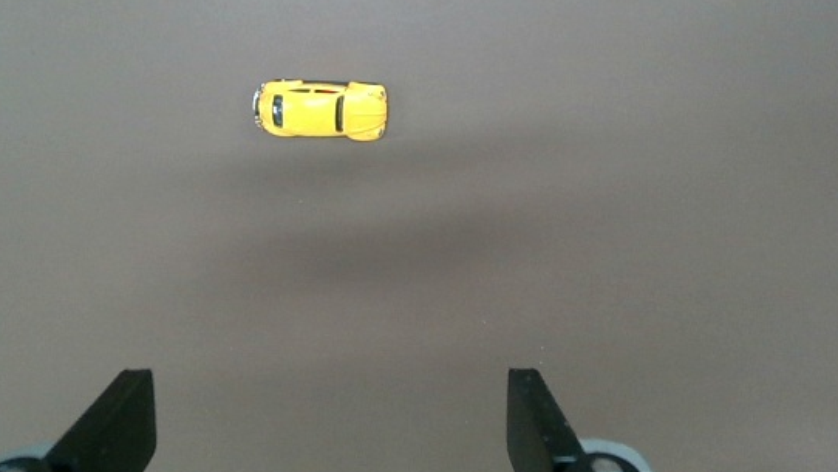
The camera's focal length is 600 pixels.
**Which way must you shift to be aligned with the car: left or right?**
Left!

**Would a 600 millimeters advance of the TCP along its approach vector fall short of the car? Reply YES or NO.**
NO

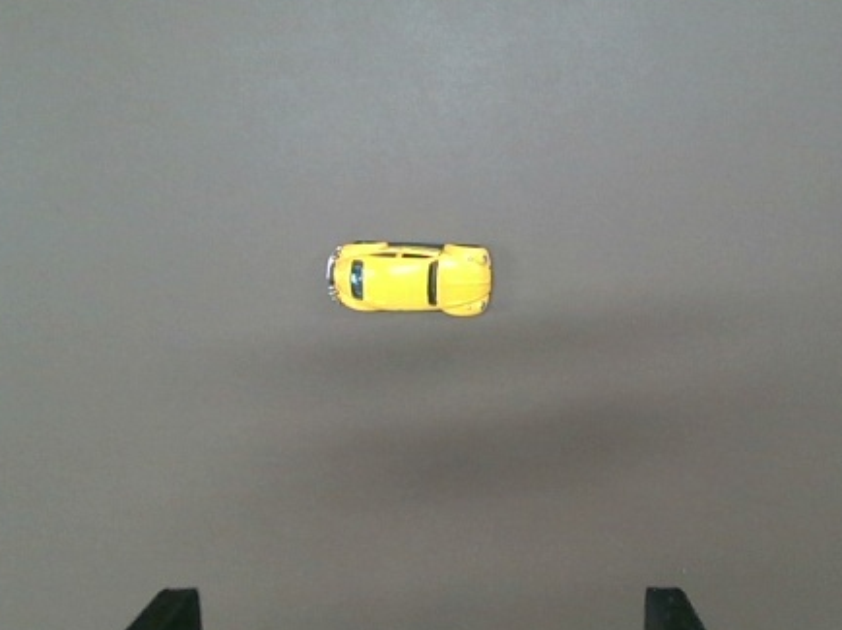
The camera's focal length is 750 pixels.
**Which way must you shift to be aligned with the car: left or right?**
Left!

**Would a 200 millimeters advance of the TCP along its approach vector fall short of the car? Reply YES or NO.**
YES

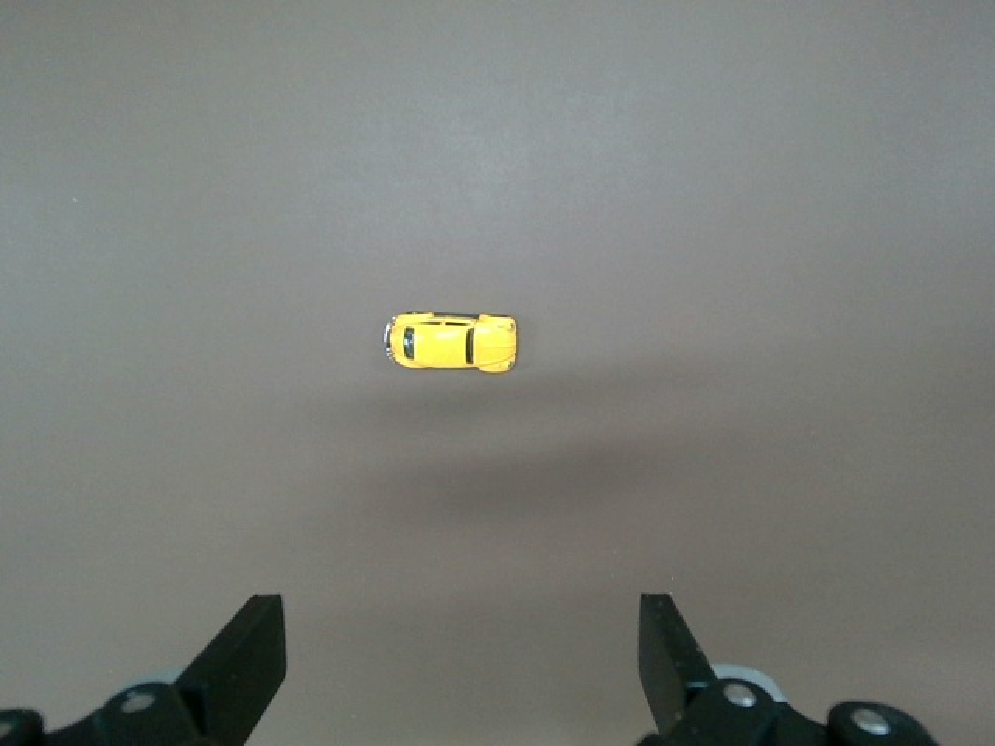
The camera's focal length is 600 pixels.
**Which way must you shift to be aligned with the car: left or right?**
Left!

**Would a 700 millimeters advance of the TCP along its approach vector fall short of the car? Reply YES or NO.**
NO

